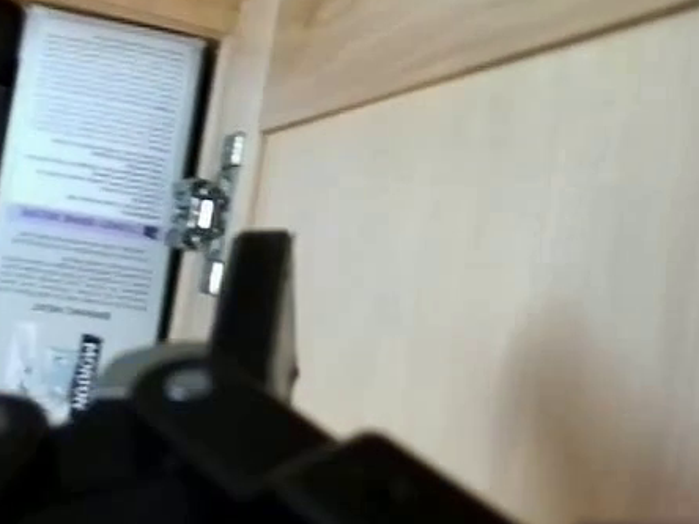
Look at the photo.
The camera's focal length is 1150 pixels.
Is distance camera to the spot at pixel (x=133, y=255) smaller than 26 centimetres?
Answer: No
I'd like the distance from the camera to the printed box seen at (x=90, y=175). Say it as you would aloud.
Answer: Forty-seven centimetres
What depth would a depth sensor at the camera report for the spot at pixel (x=208, y=307)? Say it as you would aloud.
Answer: Forty-three centimetres
Next: depth of the spot at pixel (x=125, y=55) minus depth of the spot at pixel (x=166, y=521). Say it as you would aloud.
Answer: Thirty-five centimetres
